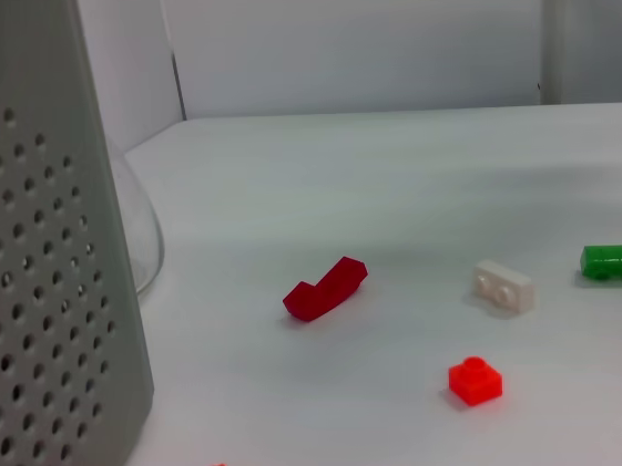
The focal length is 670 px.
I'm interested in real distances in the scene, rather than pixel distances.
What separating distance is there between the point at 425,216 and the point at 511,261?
8.6cm

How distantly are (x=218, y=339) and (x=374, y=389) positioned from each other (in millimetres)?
90

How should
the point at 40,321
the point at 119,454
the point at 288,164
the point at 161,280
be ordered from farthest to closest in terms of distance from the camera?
1. the point at 288,164
2. the point at 161,280
3. the point at 119,454
4. the point at 40,321

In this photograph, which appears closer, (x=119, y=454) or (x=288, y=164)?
(x=119, y=454)

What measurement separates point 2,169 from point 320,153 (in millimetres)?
439

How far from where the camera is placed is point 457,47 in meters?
0.701

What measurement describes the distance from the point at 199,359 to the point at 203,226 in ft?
0.560

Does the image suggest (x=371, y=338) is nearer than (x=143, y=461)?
No

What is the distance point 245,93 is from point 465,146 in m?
0.292

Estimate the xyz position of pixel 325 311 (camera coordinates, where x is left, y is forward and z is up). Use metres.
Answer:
(-0.007, 0.350, -0.041)

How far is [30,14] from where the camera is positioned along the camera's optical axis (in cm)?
19.3

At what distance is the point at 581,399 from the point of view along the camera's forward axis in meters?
0.268

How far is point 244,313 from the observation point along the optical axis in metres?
0.359

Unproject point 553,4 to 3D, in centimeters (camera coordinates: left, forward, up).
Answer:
(-23.7, 66.8, 22.4)

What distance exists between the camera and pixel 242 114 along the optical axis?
77.7cm

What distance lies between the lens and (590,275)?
35.1 centimetres

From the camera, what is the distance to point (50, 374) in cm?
20.5

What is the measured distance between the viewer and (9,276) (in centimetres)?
19.0

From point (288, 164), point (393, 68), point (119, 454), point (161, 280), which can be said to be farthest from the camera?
point (393, 68)

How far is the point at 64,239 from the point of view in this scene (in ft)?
0.709

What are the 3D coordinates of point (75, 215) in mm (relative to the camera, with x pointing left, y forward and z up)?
(76, 220, 6)

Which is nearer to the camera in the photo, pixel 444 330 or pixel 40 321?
pixel 40 321

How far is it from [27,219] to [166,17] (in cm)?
60.3
